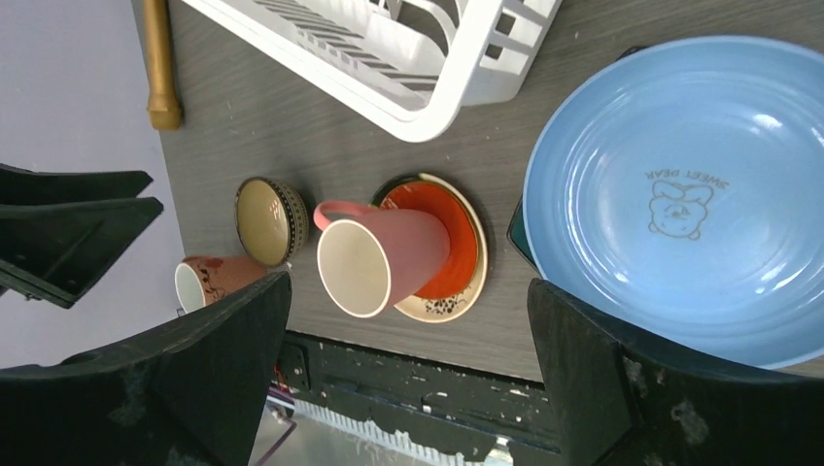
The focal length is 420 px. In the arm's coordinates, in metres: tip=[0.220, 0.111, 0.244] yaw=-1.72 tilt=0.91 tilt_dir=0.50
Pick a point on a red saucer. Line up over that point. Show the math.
Red saucer: pixel (422, 196)
Spot straight below the gripper: (581, 213)
Offset right in the image ≈ -0.151 m
Offset up in the image ≈ 0.001 m
Image right, in the arm's axes = (cos(yaw), sin(yaw)) = (cos(-1.72), sin(-1.72)) = (-0.149, -0.989)
Image up, in the arm's axes = (-sin(yaw), cos(yaw)) = (0.989, -0.149)
Move = offset right · image right + offset up · image up = -0.151 · (-0.149, -0.989) + 0.001 · (0.989, -0.149) = (0.023, 0.149) m
Target = tip + move = (0.220, 0.111) + (0.023, 0.149) = (0.243, 0.260) m
Distance to move = √(0.023² + 0.149²) = 0.151 m
Already lined up (within 0.02 m)? 0.151 ≥ 0.02, so no
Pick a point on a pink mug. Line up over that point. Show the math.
Pink mug: pixel (385, 247)
Spot straight below the gripper: (581, 213)
Offset right in the image ≈ -0.115 m
Offset up in the image ≈ -0.026 m
Image right, in the arm's axes = (cos(yaw), sin(yaw)) = (cos(-1.72), sin(-1.72)) = (-0.149, -0.989)
Image up, in the arm's axes = (-sin(yaw), cos(yaw)) = (0.989, -0.149)
Move = offset right · image right + offset up · image up = -0.115 · (-0.149, -0.989) + (-0.026) · (0.989, -0.149) = (-0.009, 0.118) m
Target = tip + move = (0.220, 0.111) + (-0.009, 0.118) = (0.211, 0.229) m
Distance to move = √((-0.009)² + 0.118²) = 0.118 m
Already lined up (within 0.02 m)? 0.118 ≥ 0.02, so no
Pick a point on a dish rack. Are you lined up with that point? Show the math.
Dish rack: pixel (379, 65)
Spot straight below the gripper: (581, 213)
Offset right in the image ≈ -0.131 m
Offset up in the image ≈ 0.106 m
Image right, in the arm's axes = (cos(yaw), sin(yaw)) = (cos(-1.72), sin(-1.72)) = (-0.149, -0.989)
Image up, in the arm's axes = (-sin(yaw), cos(yaw)) = (0.989, -0.149)
Move = offset right · image right + offset up · image up = -0.131 · (-0.149, -0.989) + 0.106 · (0.989, -0.149) = (0.124, 0.114) m
Target = tip + move = (0.220, 0.111) + (0.124, 0.114) = (0.344, 0.225) m
Distance to move = √(0.124² + 0.114²) = 0.168 m
Lined up (within 0.02 m)? 0.168 ≥ 0.02, so no
